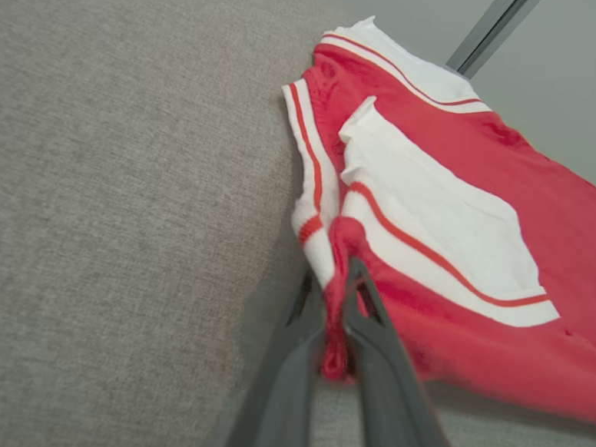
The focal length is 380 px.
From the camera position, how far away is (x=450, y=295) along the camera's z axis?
0.154 m

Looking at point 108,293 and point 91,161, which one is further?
point 91,161

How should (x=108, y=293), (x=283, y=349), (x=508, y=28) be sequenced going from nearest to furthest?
(x=283, y=349)
(x=108, y=293)
(x=508, y=28)

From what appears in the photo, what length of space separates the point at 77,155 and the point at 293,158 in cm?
9.1

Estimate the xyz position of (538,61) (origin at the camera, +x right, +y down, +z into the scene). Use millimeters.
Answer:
(457, -311, 672)

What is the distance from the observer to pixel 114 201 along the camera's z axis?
14.5cm

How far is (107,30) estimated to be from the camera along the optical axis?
0.635 ft

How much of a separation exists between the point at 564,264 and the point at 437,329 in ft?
0.542

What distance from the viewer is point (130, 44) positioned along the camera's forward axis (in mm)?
194

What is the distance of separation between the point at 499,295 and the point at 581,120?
0.788m

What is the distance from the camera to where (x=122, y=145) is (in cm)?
15.9

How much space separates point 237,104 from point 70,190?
3.52 inches

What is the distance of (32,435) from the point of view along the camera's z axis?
0.341ft

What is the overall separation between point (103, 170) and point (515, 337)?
0.189 m

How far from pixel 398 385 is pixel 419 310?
0.277ft

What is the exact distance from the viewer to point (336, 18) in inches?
13.00

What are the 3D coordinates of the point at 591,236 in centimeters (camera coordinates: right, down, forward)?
(24.1, 1.0, 28.0)

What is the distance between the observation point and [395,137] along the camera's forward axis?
22.5 centimetres

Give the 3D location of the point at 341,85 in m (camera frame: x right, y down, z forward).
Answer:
(0.028, -0.087, 0.239)

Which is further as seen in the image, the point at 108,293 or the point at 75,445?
the point at 108,293

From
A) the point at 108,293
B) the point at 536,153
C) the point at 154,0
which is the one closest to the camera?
the point at 108,293

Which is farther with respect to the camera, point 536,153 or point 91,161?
point 536,153

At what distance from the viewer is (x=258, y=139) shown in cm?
19.0
